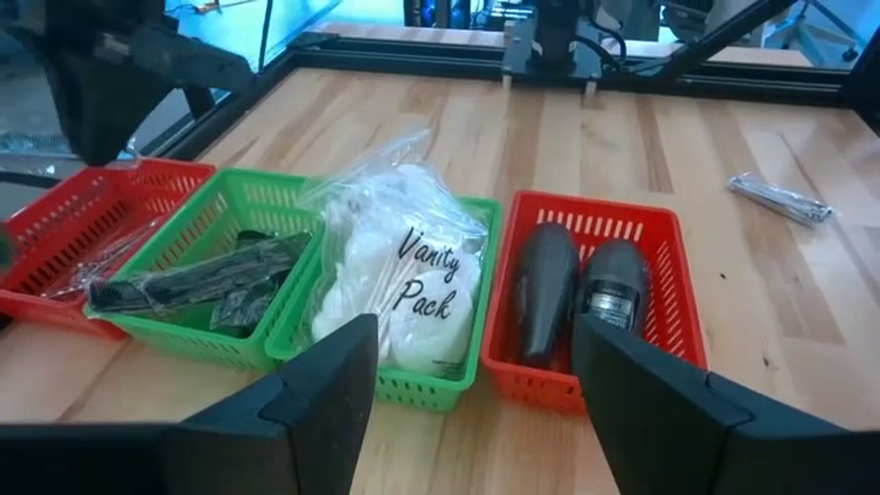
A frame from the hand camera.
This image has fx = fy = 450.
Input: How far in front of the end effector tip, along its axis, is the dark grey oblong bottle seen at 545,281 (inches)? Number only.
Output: 6.6
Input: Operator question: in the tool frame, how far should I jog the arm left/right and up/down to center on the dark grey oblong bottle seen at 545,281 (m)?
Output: right: 0.055 and down: 0.060
